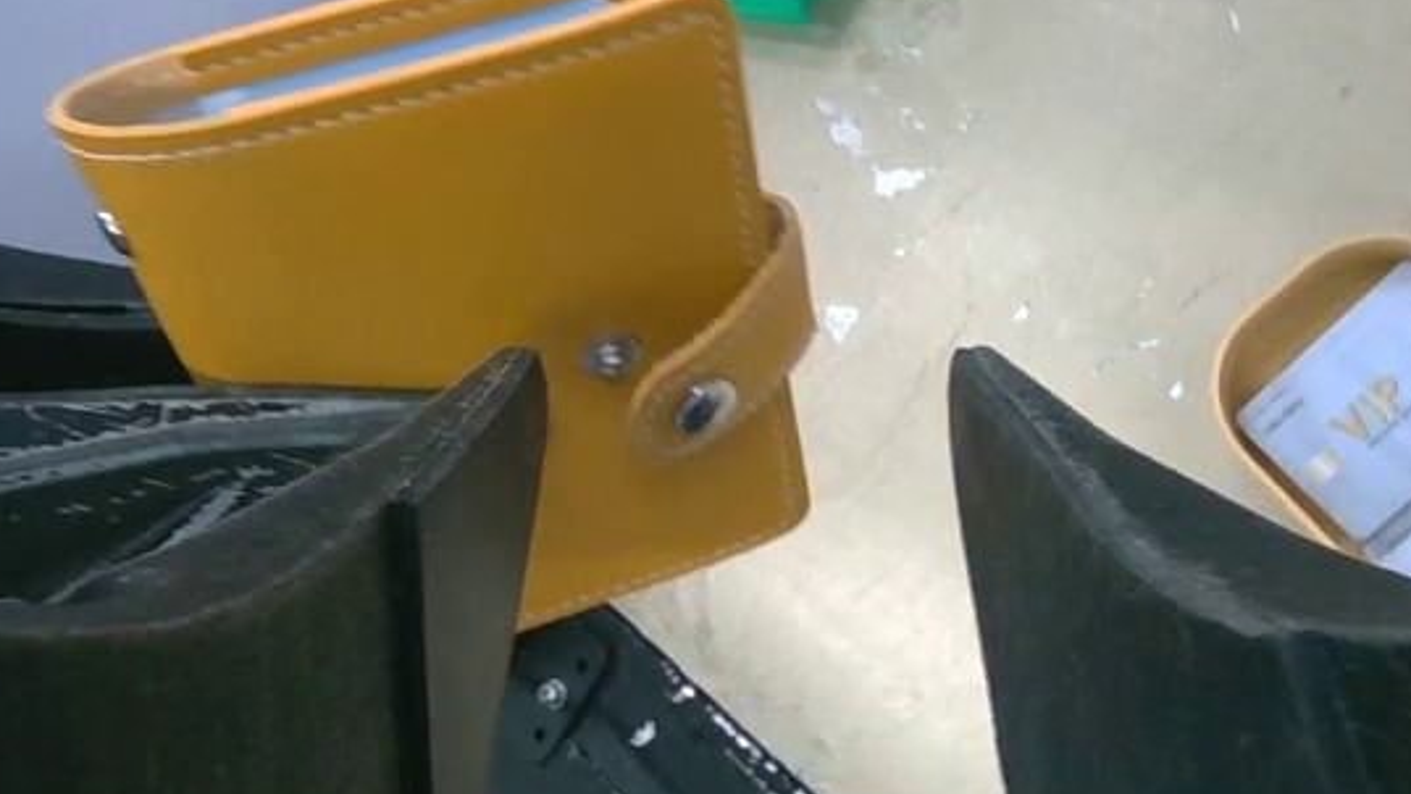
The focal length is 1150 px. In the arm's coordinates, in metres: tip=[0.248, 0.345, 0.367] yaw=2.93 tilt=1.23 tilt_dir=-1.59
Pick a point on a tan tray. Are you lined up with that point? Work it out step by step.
Tan tray: pixel (1328, 285)
Going straight down, the gripper lands at: (794, 385)
Offset right in the image ≈ 0.069 m
Offset up in the image ≈ 0.077 m
Image right, in the arm's axes = (cos(yaw), sin(yaw)) = (cos(2.93), sin(2.93)) = (-0.978, 0.210)
Image up, in the arm's axes = (-sin(yaw), cos(yaw)) = (-0.210, -0.978)
Move = offset right × image right + offset up × image up = 0.069 × (-0.978, 0.210) + 0.077 × (-0.210, -0.978) = (-0.084, -0.061) m
New position = tip + move = (0.248, 0.345) + (-0.084, -0.061) = (0.164, 0.284) m
Length of the move = √((-0.084)² + (-0.061)²) = 0.104 m
Lined up (within 0.02 m)? 0.104 ≥ 0.02, so no
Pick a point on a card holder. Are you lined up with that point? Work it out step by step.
Card holder: pixel (421, 174)
Going straight down, the gripper lands at: (794, 385)
Offset right in the image ≈ -0.023 m
Offset up in the image ≈ 0.018 m
Image right, in the arm's axes = (cos(yaw), sin(yaw)) = (cos(2.93), sin(2.93)) = (-0.978, 0.210)
Image up, in the arm's axes = (-sin(yaw), cos(yaw)) = (-0.210, -0.978)
Move = offset right × image right + offset up × image up = -0.023 × (-0.978, 0.210) + 0.018 × (-0.210, -0.978) = (0.019, -0.022) m
New position = tip + move = (0.248, 0.345) + (0.019, -0.022) = (0.267, 0.323) m
Length of the move = √(0.019² + (-0.022)²) = 0.029 m
Lined up (within 0.02 m)? 0.029 ≥ 0.02, so no
